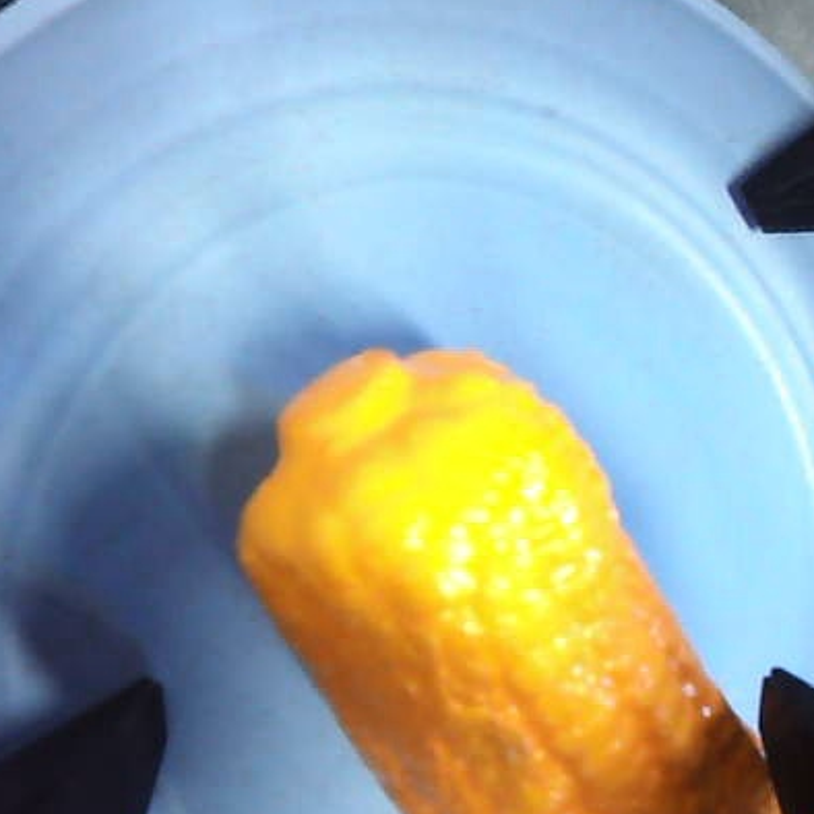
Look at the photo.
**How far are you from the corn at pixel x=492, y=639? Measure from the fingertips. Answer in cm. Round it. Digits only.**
2

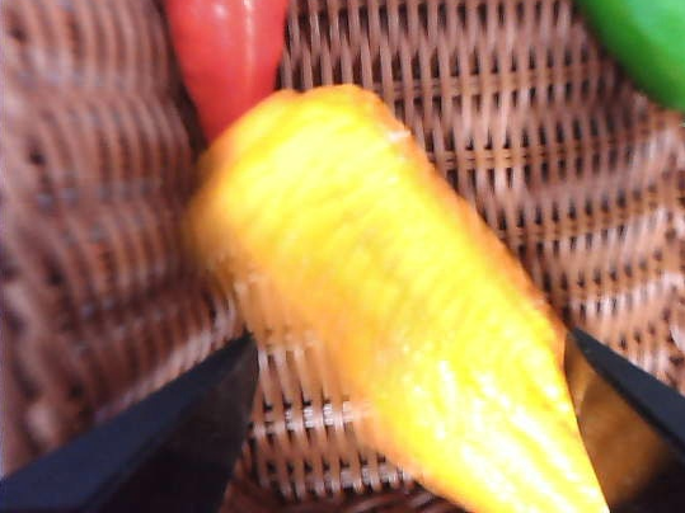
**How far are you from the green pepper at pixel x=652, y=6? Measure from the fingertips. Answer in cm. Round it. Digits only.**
10

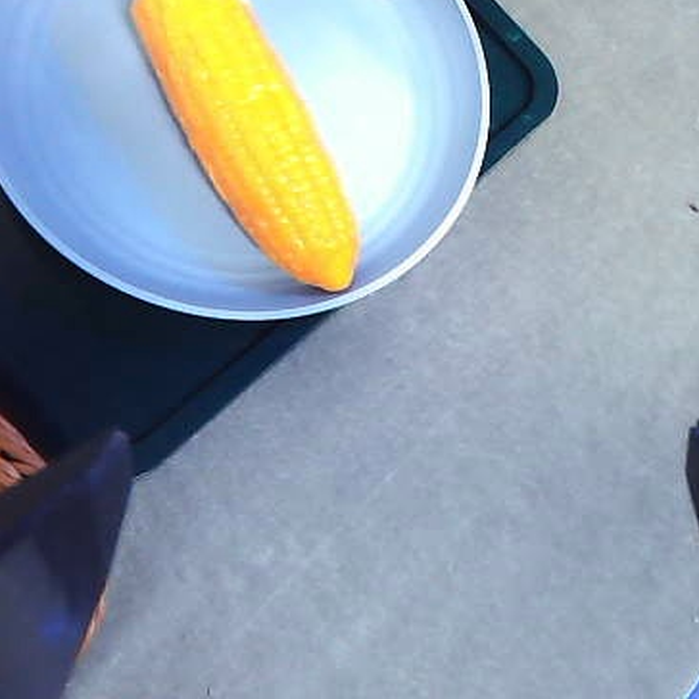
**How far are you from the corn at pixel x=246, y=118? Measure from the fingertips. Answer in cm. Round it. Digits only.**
22

